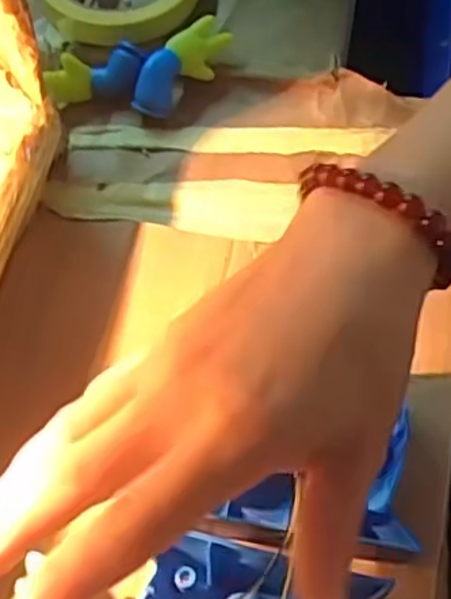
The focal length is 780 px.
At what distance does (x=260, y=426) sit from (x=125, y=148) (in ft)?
0.907

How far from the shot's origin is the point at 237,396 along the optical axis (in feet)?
0.668

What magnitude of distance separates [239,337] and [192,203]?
212 millimetres

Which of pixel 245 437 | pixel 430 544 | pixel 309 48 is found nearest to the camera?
pixel 245 437

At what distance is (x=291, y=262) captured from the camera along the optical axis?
0.234 meters

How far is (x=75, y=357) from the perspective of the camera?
366mm

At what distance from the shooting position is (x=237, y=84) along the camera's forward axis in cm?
45.5

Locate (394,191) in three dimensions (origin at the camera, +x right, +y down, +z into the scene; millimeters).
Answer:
(50, -32, 231)

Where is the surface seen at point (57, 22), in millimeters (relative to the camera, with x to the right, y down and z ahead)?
(-102, -169, 469)

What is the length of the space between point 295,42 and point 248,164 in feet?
0.298

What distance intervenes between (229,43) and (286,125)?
6.3 centimetres

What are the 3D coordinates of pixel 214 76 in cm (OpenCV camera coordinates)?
(-0.6, -13.1, 45.5)

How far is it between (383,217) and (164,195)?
0.688 ft

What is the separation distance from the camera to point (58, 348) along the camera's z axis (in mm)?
365

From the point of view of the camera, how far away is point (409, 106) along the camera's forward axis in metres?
0.436

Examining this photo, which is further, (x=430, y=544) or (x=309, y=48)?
(x=309, y=48)

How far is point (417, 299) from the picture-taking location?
231mm

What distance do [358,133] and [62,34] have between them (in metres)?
0.192

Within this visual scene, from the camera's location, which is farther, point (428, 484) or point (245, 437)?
point (428, 484)

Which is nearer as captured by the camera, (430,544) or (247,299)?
(247,299)

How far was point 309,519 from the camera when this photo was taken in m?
0.216

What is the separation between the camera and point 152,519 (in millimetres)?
193

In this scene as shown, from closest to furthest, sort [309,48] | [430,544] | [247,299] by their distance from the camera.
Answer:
[247,299] < [430,544] < [309,48]
